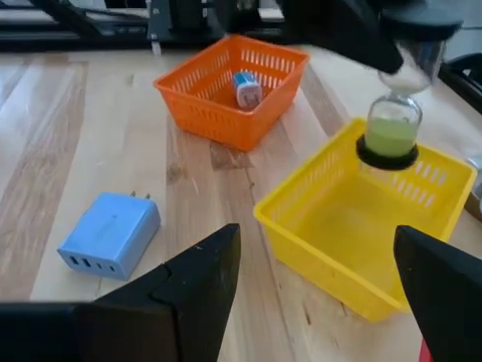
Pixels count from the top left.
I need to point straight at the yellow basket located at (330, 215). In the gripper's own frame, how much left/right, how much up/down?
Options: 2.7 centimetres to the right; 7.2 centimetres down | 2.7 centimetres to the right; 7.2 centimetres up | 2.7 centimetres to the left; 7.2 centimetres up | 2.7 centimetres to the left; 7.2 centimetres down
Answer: 2.7 centimetres to the right; 7.2 centimetres down
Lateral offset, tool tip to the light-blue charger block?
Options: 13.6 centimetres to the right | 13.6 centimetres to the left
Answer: 13.6 centimetres to the left
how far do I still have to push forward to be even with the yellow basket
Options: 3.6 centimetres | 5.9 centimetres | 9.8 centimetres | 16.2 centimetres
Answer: 16.2 centimetres
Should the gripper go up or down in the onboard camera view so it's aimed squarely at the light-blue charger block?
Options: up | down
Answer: down
